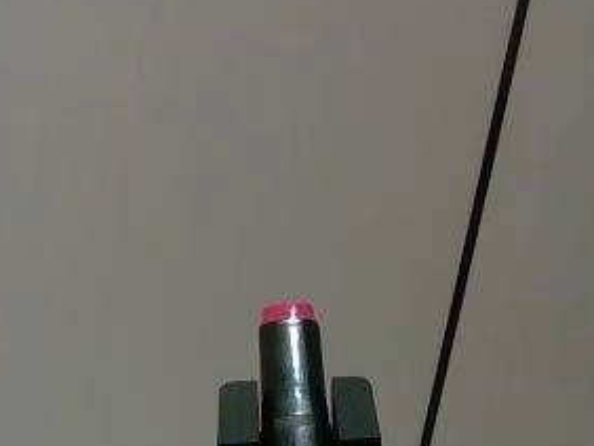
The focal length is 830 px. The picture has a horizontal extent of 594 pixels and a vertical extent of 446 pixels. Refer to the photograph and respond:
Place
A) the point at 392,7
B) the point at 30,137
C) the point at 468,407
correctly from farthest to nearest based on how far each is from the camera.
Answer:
the point at 468,407 → the point at 30,137 → the point at 392,7

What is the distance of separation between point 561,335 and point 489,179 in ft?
0.216

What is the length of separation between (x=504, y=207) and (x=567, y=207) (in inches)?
0.84

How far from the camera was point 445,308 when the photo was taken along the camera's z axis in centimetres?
30.3

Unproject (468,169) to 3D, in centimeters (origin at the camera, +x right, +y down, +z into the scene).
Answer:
(5.8, -1.9, 28.3)

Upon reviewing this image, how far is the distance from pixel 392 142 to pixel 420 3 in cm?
4.7

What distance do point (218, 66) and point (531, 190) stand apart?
11.4cm

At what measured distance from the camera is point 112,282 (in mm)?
306

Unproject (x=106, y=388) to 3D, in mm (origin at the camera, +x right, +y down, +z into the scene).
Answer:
(-73, 63, 323)

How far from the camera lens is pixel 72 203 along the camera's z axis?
295 mm

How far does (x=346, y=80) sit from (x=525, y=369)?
127mm

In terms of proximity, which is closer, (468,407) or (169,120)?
(169,120)

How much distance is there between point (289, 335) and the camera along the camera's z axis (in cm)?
15.4

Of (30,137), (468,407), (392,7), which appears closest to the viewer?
(392,7)

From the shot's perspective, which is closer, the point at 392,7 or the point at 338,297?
the point at 392,7

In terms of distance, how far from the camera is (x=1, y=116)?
284mm

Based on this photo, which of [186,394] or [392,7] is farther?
[186,394]

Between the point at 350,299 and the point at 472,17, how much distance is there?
10.8 cm

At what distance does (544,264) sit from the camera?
294 mm

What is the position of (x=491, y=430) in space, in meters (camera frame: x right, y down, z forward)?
(0.073, 0.078, 0.321)

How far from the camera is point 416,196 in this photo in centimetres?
28.7

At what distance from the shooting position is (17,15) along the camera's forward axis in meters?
0.270

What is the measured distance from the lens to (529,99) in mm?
272
